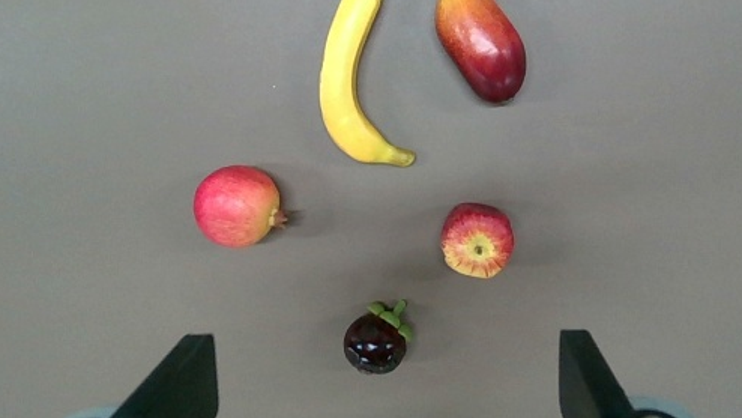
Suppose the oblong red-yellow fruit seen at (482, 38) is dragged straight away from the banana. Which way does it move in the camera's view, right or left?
Right

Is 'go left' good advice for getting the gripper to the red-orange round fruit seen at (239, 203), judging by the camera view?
Yes

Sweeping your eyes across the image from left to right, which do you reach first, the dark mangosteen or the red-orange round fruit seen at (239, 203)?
The red-orange round fruit

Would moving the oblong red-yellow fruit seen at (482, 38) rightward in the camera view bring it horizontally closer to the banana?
No

